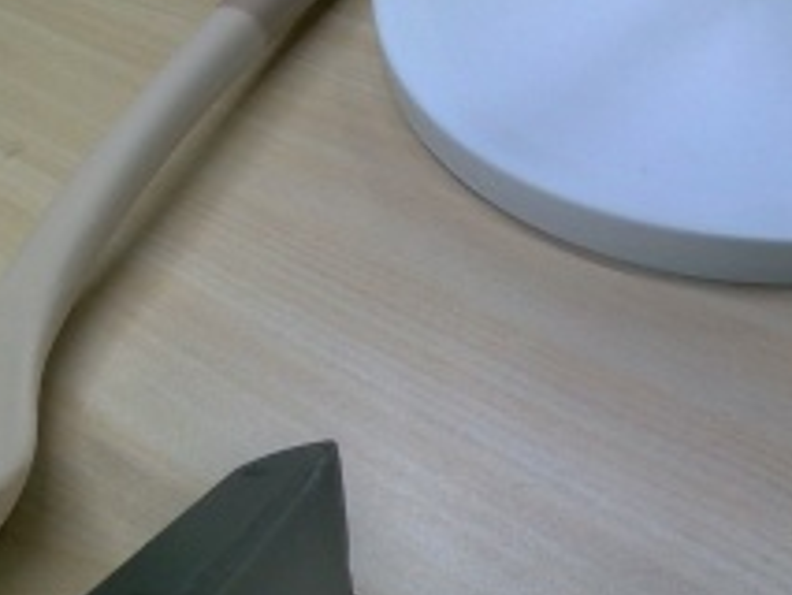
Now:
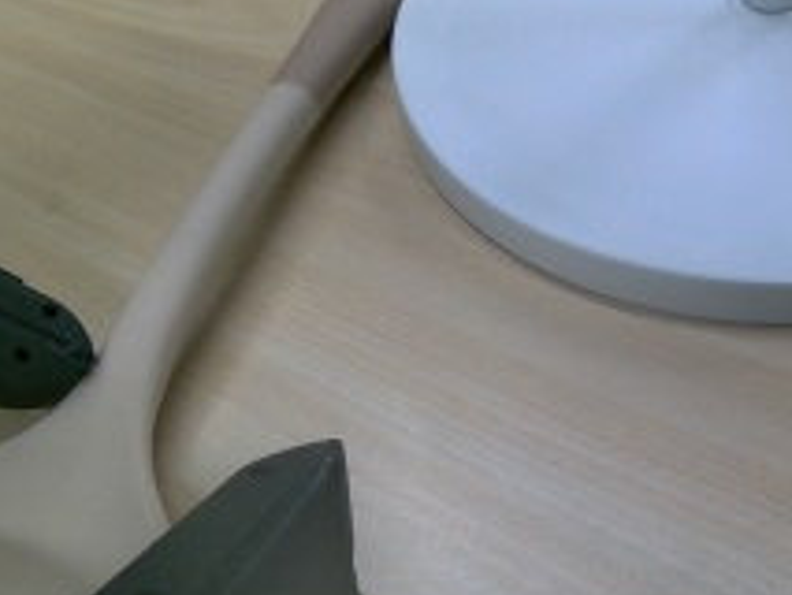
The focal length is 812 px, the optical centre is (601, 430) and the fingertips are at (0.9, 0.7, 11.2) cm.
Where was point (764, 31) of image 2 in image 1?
out of view
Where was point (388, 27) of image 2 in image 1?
out of view
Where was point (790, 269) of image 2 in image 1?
[788, 226]
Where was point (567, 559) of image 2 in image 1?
[551, 530]
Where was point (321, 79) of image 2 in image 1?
[269, 7]
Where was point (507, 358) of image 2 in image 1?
[488, 316]
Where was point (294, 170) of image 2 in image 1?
[239, 104]
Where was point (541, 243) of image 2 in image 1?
[523, 193]
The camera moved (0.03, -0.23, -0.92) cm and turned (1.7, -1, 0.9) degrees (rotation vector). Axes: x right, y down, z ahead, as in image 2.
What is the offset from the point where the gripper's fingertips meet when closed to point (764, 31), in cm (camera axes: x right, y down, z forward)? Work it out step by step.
Match in image 1: out of view, so can't triangulate
Depth by eye ≈ 21.1 cm
Right of the camera = (x - centre x) · depth / focal length = (764 - 601) · 21.1 / 812 = 4.2 cm
Down from the camera = (y - centre y) · depth / focal length = (31 - 430) · 21.1 / 812 = -10.4 cm
Offset = (right, down, depth) - fingertips = (4.2, -10.4, 21.1) - (0.9, 0.7, 11.2) = (3.3, -11.1, 9.9) cm
Between the fingers? no
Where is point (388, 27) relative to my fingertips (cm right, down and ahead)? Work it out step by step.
Match in image 1: out of view, so can't triangulate
Depth by eye ≈ 23.3 cm
Right of the camera ≈ -6.2 cm
Down from the camera ≈ -11.7 cm
Offset = (right, down, depth) - fingertips = (-6.2, -11.7, 23.3) - (0.9, 0.7, 11.2) = (-7.1, -12.4, 12.1) cm
Between the fingers? no
